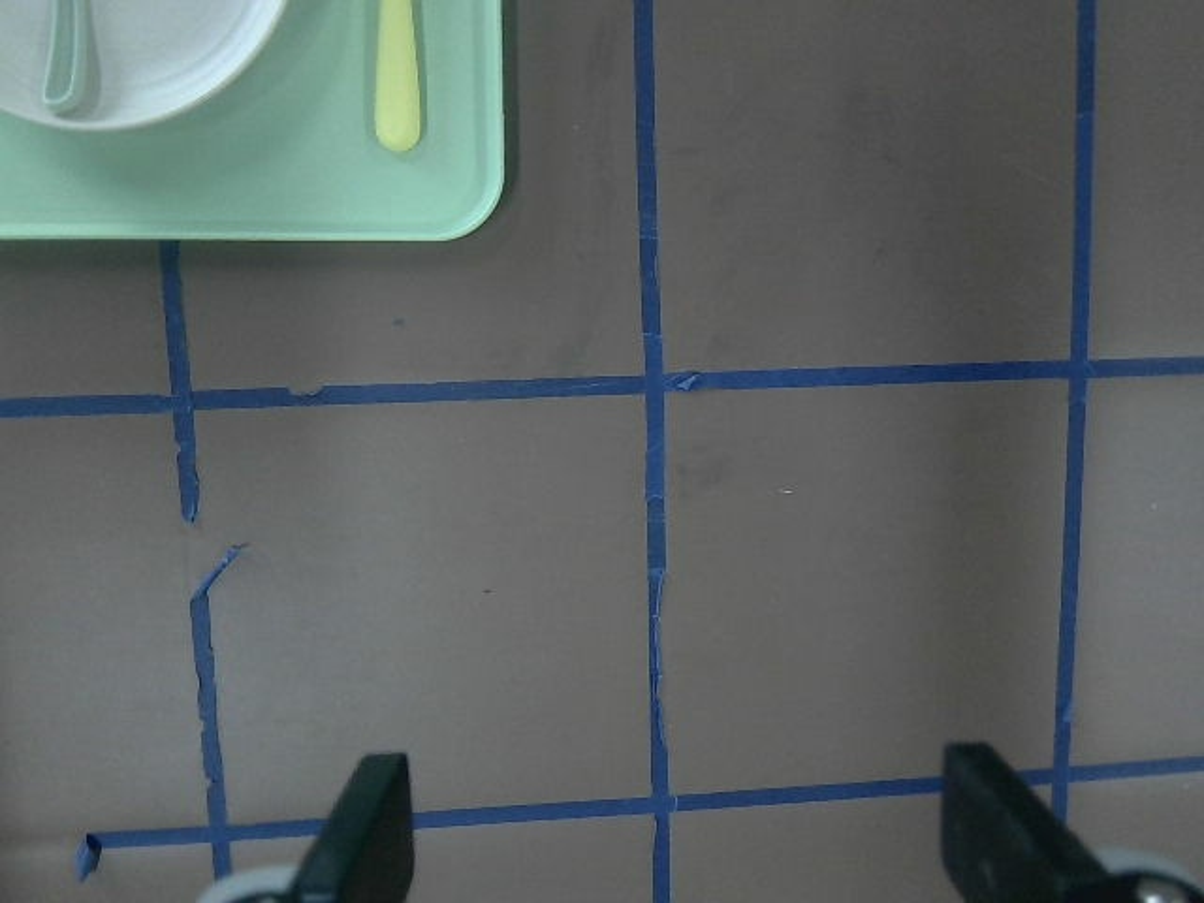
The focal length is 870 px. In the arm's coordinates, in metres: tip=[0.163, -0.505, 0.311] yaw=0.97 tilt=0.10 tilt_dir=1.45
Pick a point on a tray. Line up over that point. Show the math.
Tray: at (277, 158)
Going straight down, the gripper lands at: (583, 528)
Gap right in the picture ~ -0.150 m
Gap up in the picture ~ 0.194 m
Picture right, in the arm's axes = (cos(yaw), sin(yaw)) = (cos(0.97), sin(0.97)) = (0.565, 0.825)
Picture up, in the arm's axes = (-sin(yaw), cos(yaw)) = (-0.825, 0.565)
Move = gap right * picture right + gap up * picture up = -0.150 * (0.565, 0.825) + 0.194 * (-0.825, 0.565) = (-0.245, -0.014) m
Goal = tip + move = (0.163, -0.505) + (-0.245, -0.014) = (-0.082, -0.519) m
Distance to move = sqrt((-0.245)**2 + (-0.014)**2) = 0.245 m
Lined up already (within 0.02 m)? 0.245 >= 0.02, so no
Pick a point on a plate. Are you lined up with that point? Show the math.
Plate: at (164, 55)
Going straight down, the gripper lands at: (583, 528)
Gap right in the picture ~ -0.201 m
Gap up in the picture ~ 0.243 m
Picture right, in the arm's axes = (cos(yaw), sin(yaw)) = (cos(0.97), sin(0.97)) = (0.565, 0.825)
Picture up, in the arm's axes = (-sin(yaw), cos(yaw)) = (-0.825, 0.565)
Move = gap right * picture right + gap up * picture up = -0.201 * (0.565, 0.825) + 0.243 * (-0.825, 0.565) = (-0.314, -0.029) m
Goal = tip + move = (0.163, -0.505) + (-0.314, -0.029) = (-0.151, -0.534) m
Distance to move = sqrt((-0.314)**2 + (-0.029)**2) = 0.315 m
Lined up (within 0.02 m)? 0.315 >= 0.02, so no
